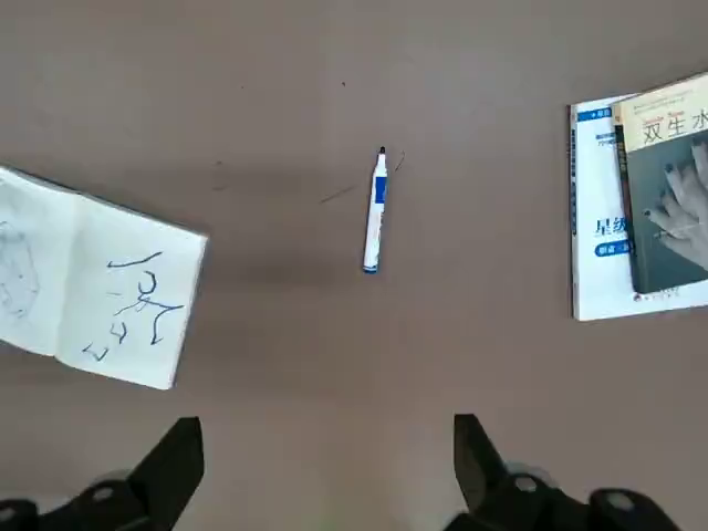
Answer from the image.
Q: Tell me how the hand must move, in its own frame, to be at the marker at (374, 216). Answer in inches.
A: 1.1 to the right; 2.9 up; 12.5 forward
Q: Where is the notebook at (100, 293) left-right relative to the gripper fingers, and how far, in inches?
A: 11.5 to the left
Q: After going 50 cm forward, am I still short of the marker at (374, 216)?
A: No
